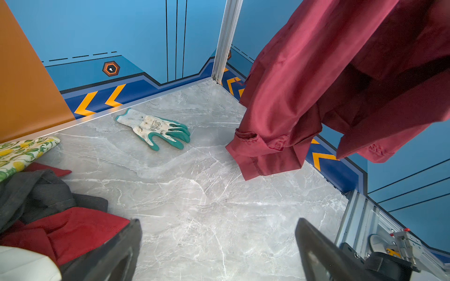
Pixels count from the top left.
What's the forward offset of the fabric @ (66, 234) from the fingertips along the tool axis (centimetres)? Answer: 12.1
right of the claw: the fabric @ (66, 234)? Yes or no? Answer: no
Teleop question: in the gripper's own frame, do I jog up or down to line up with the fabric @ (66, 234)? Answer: down
